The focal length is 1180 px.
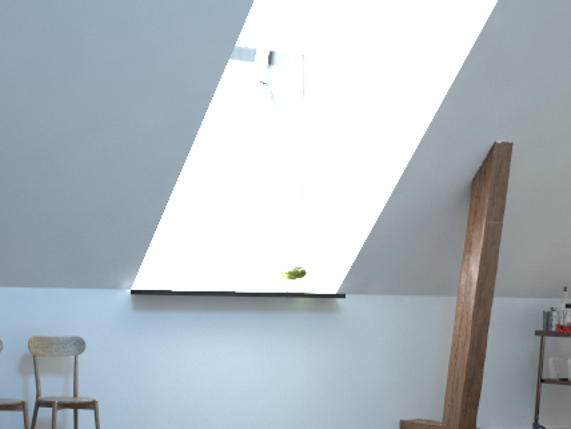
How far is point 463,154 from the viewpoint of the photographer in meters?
7.09

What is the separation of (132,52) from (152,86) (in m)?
0.24

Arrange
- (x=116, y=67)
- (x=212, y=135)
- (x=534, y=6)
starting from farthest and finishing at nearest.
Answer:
(x=212, y=135)
(x=534, y=6)
(x=116, y=67)

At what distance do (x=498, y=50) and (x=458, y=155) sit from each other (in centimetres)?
71

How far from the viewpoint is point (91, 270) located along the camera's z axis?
6321 millimetres

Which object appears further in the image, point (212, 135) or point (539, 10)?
point (212, 135)

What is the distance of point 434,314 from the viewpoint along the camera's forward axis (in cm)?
786

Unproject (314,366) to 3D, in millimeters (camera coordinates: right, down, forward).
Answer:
(173, 932, 7270)

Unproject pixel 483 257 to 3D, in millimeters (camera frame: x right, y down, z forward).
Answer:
(1169, 257, 7190)

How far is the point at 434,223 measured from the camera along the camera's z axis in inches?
291

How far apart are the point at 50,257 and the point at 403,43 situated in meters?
2.43

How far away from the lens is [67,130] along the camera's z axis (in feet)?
18.6

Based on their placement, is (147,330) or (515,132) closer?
(147,330)

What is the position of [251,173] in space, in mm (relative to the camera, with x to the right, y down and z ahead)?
(-687, -821, 23679)

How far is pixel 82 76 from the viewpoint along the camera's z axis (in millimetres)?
5506

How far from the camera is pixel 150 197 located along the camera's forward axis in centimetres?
618

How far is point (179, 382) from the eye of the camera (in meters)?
6.71

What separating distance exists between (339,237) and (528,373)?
1903mm

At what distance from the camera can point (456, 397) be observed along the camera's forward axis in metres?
7.26

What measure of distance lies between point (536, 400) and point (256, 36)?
10.0ft

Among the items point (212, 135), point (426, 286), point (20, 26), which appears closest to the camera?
point (20, 26)

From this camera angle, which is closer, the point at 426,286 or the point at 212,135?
the point at 426,286

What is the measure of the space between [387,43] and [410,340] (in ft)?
6.31
